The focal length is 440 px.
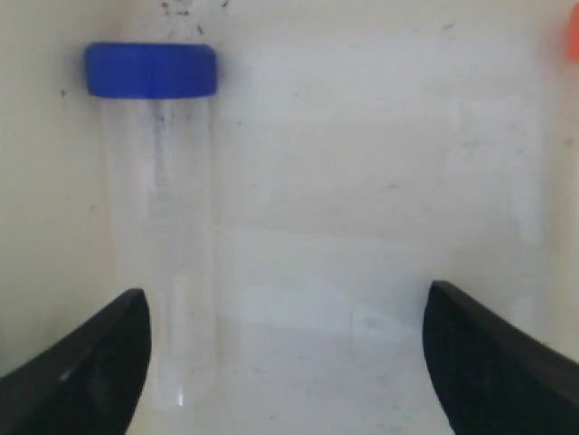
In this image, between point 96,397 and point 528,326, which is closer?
point 96,397

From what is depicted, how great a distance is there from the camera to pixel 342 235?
5.41 inches

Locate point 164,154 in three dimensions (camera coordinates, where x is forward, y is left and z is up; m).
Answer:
(0.139, 0.038, 0.014)

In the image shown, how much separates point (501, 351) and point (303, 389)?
0.082 metres

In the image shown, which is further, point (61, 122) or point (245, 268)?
point (245, 268)

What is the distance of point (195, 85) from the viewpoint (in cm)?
12.5

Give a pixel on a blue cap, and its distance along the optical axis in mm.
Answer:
(152,71), 113 mm

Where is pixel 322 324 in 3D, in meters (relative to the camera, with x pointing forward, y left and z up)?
(0.144, -0.011, -0.041)

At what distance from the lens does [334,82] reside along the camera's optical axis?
129 millimetres

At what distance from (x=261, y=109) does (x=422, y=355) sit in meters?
0.091

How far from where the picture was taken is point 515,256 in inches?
5.03

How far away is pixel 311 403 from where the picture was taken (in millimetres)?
151

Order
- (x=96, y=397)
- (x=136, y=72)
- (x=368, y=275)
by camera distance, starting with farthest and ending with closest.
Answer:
(x=368, y=275) → (x=136, y=72) → (x=96, y=397)

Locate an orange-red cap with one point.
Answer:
[572,37]

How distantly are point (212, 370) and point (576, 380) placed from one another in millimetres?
112

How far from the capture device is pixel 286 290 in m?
0.144

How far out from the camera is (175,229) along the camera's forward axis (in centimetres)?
14.5

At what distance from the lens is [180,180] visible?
142 mm

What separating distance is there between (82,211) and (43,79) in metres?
0.039
